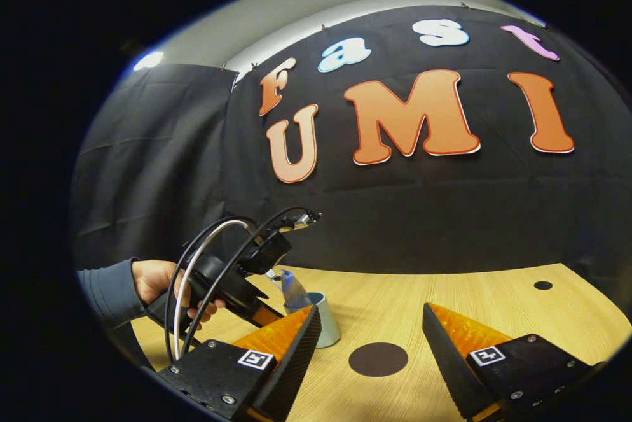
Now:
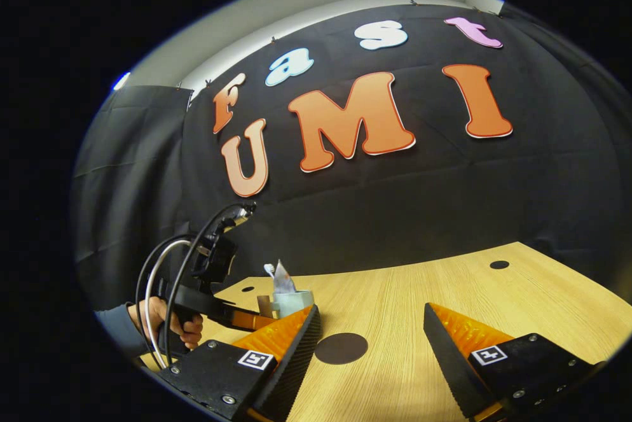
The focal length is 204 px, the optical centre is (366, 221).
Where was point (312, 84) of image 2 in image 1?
[370, 74]
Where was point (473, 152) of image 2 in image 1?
[534, 165]
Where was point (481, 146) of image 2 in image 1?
[543, 161]
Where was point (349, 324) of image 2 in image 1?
[388, 333]
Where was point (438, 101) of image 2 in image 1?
[503, 107]
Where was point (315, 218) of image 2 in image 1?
[361, 214]
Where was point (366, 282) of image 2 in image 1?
[406, 288]
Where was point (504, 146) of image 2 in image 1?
[564, 163]
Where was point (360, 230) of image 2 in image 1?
[409, 233]
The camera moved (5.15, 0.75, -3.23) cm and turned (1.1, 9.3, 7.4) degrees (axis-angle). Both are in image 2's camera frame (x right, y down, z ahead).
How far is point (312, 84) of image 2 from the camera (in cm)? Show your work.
Same point in image 1: (370, 74)
Lens distortion: too large to triangulate
Depth ≈ 52.9 cm
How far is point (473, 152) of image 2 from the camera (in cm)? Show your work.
Same point in image 1: (534, 165)
Lens distortion: too large to triangulate
Depth ≈ 47.4 cm
